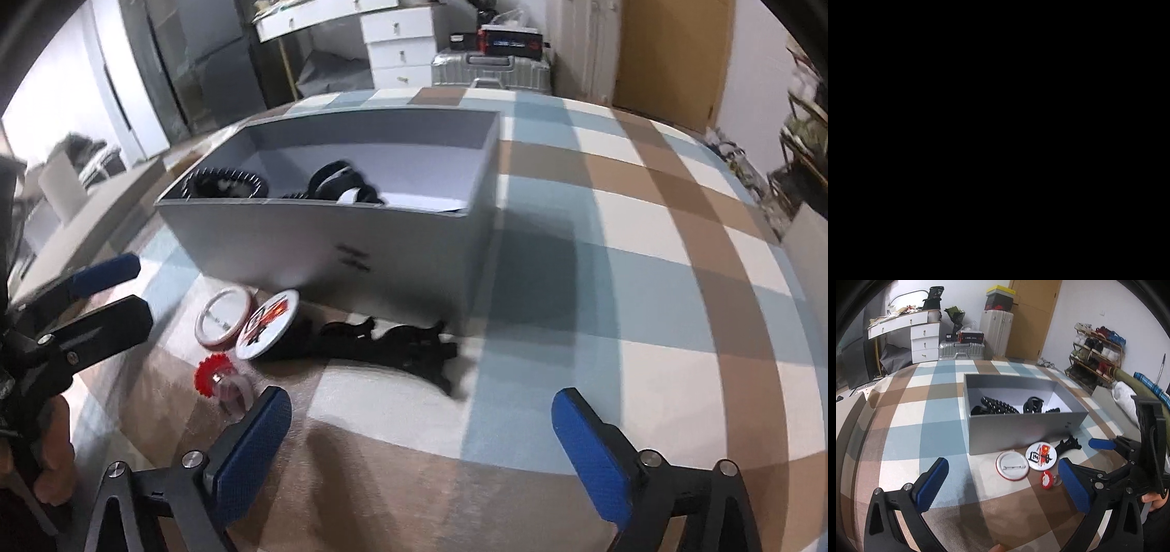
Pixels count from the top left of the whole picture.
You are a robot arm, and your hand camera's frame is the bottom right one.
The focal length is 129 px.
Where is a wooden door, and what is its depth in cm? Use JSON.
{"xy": [1032, 317], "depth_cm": 156.6}
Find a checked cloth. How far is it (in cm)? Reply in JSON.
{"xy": [919, 426], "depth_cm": 16.6}
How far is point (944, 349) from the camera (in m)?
0.993
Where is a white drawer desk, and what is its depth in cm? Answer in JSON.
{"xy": [923, 341], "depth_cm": 100.0}
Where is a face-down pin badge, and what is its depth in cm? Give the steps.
Pixel: (1012, 468)
Opposite edges: (998, 456), (1027, 474)
Size in pixels = sqrt((1027 - 998)^2 + (474 - 456)^2) = 34 px
Real size: about 4.2 cm
Depth = focal length * real size / size in pixels = 129 * 4.2 / 34 = 15.9 cm
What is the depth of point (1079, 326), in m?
1.031
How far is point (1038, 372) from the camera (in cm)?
44.1
